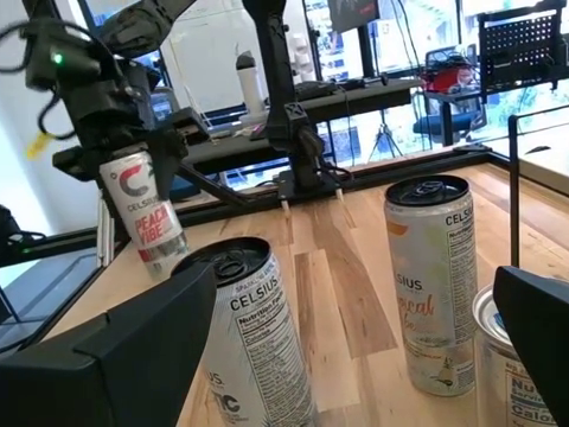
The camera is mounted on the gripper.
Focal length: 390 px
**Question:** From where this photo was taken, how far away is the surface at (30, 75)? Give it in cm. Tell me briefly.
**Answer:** The depth is 46.7 cm.

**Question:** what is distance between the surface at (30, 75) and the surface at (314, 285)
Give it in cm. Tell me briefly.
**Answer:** They're about 40.5 cm apart.

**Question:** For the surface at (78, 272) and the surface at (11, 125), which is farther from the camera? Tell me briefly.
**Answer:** That's the surface at (11, 125).

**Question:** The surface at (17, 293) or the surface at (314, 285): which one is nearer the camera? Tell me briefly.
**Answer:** The surface at (314, 285) is closer to the camera.

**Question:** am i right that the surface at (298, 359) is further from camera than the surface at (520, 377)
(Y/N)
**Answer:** Y

